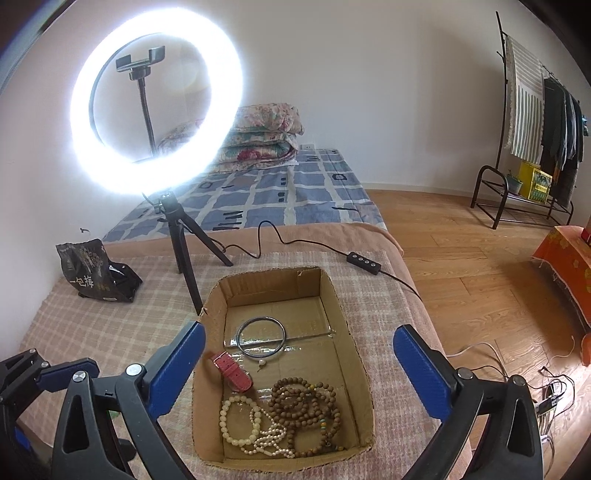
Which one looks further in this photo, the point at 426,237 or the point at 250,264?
the point at 426,237

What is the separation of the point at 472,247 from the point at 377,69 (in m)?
1.269

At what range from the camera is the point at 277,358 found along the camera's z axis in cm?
28.2

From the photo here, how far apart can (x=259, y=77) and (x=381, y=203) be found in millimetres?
1177

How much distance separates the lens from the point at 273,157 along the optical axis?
1025 millimetres

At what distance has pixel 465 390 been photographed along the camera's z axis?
52mm

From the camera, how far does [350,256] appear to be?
0.439 meters

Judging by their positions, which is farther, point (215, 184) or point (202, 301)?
point (215, 184)

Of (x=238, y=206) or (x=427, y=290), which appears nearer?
(x=238, y=206)

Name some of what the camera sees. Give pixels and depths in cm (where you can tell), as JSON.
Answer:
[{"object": "lit ring light", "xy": [157, 100]}, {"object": "pink-red strap", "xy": [233, 376], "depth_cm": 21.5}, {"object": "cardboard box", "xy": [355, 373], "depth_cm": 22.1}, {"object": "dark metal bangle", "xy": [260, 336]}, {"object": "checked cloth", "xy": [111, 325], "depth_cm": 32.1}, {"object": "black snack bag", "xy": [96, 271]}]

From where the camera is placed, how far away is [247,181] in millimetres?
914

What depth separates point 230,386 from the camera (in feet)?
0.813

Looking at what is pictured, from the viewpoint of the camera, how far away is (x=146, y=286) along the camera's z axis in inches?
16.05

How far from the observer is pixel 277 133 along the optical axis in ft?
3.071

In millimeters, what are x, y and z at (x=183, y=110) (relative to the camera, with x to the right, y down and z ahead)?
(-768, -990, 1162)

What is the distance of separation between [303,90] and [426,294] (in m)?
1.380

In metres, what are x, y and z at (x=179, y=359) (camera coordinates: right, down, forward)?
(-0.049, 0.043, 0.079)

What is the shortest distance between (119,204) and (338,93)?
141.5cm
